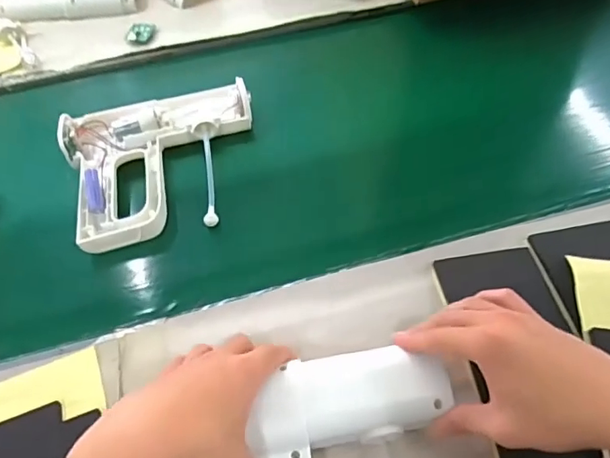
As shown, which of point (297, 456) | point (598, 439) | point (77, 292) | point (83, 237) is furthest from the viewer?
point (77, 292)

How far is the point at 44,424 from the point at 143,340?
3.86 inches

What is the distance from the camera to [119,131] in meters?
0.587

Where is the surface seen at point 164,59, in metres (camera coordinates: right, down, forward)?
(-0.196, -0.237, 0.720)

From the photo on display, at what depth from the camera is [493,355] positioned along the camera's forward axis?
0.322 metres

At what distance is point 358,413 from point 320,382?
3.3 cm

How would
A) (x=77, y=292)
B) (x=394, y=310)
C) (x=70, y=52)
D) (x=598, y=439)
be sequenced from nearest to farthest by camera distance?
(x=598, y=439) < (x=394, y=310) < (x=77, y=292) < (x=70, y=52)

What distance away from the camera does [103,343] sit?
454 millimetres

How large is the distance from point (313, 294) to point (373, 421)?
0.137m

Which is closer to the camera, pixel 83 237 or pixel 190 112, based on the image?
pixel 83 237

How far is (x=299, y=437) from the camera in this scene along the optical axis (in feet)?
1.164

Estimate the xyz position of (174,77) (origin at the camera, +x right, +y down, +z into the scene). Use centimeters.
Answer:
(-18.5, -21.5, 73.2)

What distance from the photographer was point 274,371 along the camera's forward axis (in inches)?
14.79

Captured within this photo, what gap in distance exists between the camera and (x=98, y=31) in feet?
2.393

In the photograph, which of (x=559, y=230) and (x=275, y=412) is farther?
(x=559, y=230)

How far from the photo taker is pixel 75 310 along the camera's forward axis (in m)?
0.579

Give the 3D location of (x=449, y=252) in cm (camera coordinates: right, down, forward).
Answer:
(13.6, 2.2, 48.4)

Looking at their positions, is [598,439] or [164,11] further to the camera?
[164,11]

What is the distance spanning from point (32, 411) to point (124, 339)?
3.46 inches

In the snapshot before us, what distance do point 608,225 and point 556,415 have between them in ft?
0.870

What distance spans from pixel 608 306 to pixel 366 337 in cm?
20.0

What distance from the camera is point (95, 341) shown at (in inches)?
18.03

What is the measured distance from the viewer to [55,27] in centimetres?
73.1
